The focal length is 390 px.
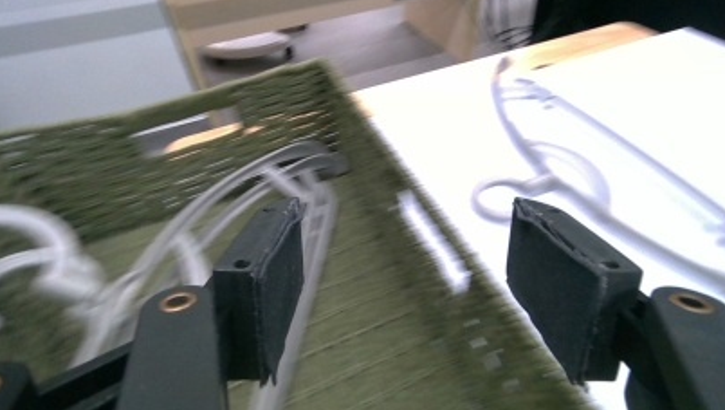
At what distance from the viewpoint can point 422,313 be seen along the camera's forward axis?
285 mm

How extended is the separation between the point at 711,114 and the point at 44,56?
4.896ft

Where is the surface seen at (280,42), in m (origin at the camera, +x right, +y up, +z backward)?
(-0.377, 0.747, -1.797)

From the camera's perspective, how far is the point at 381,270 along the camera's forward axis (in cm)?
31.5

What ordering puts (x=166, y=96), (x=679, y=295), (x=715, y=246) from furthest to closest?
(x=166, y=96)
(x=715, y=246)
(x=679, y=295)

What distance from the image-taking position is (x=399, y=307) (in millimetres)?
291

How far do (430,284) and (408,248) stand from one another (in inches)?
1.23

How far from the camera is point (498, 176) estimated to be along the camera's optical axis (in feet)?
1.278

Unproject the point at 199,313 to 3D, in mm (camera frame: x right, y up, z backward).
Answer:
(-27, -18, -64)

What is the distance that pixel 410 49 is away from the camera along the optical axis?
6.171ft

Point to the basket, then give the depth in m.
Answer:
(361,286), 0.306 m

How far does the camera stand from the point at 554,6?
4.526ft

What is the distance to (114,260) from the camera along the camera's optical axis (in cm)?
33.0

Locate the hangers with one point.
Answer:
(253, 195)

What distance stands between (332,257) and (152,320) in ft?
0.866

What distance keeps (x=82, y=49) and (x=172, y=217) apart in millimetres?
1100

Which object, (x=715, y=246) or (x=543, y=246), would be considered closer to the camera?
(x=543, y=246)

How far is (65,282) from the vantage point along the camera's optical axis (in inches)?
8.03

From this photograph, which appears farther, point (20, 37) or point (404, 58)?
point (404, 58)
